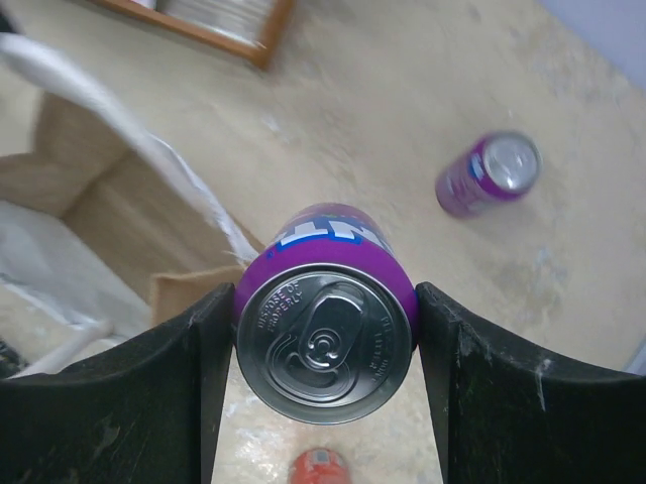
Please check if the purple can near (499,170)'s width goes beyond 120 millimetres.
No

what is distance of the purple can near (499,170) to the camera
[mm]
Around 342 millimetres.

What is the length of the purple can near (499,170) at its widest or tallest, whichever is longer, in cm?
About 11.1 centimetres, I think.

